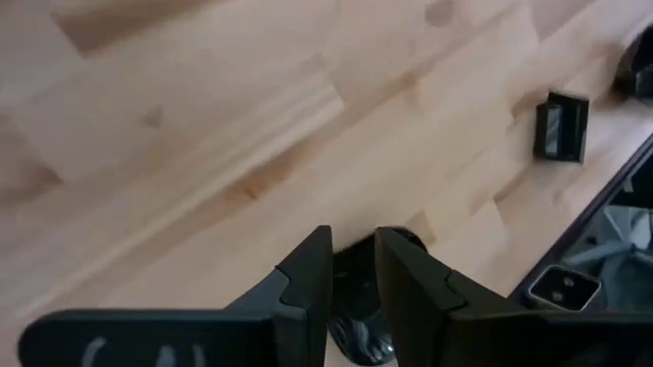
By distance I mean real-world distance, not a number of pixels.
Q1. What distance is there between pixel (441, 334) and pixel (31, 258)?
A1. Approximately 185 mm.

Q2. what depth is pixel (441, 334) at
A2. Approximately 60 mm.

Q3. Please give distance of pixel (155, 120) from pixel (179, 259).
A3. Approximately 76 mm.

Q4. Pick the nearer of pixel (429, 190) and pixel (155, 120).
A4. Pixel (155, 120).

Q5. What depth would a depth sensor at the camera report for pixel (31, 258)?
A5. Approximately 153 mm.

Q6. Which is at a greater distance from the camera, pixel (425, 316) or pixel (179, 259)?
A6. Pixel (179, 259).

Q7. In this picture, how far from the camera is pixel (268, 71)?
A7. Approximately 195 mm.

